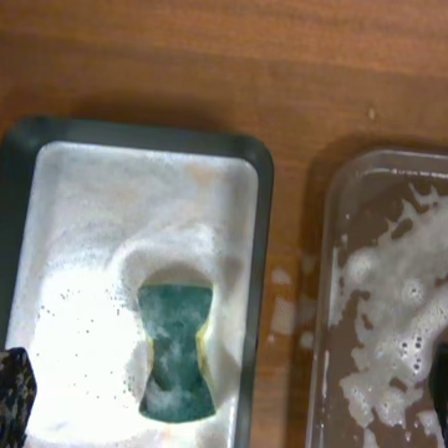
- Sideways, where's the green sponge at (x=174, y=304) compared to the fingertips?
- Left 39 mm
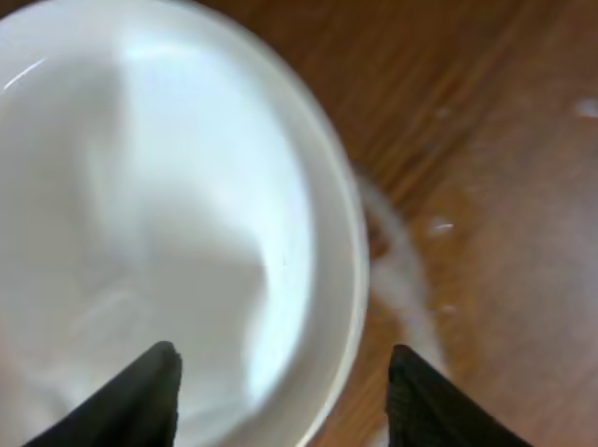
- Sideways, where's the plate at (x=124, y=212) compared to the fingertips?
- Left 63 mm
